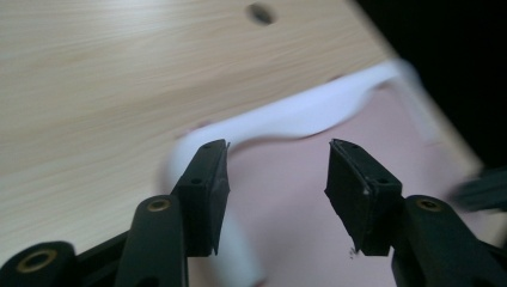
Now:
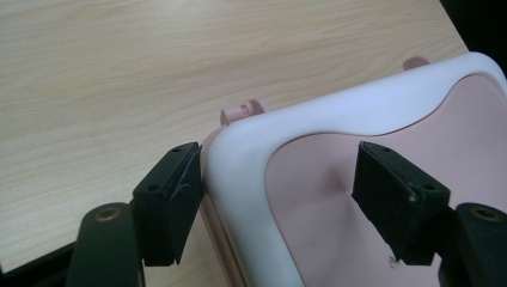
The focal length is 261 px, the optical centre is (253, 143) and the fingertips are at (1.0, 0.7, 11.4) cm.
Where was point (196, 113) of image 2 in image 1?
[160, 141]
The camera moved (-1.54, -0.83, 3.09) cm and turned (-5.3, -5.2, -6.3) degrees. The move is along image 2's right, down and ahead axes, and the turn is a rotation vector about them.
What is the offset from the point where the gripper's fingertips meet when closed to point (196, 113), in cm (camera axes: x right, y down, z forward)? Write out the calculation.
Match in image 1: (160, 141)
Lens distortion: small
Without the rotation = (160, 141) rotated by (5.3, 5.2, 6.3) degrees = (187, 108)
Shift in x = 187 - 196 = -9 px, too small to triangulate
Depth: about 26.2 cm
Right of the camera = (x - centre x) * depth / focal length = (196 - 253) * 26.2 / 261 = -5.7 cm
Down from the camera = (y - centre y) * depth / focal length = (113 - 143) * 26.2 / 261 = -3.0 cm
Offset = (right, down, depth) - fingertips = (-5.7, -3.0, 26.2) - (1.0, 0.7, 11.4) = (-6.7, -3.7, 14.8) cm
Would the fingertips close on that exact spot? no
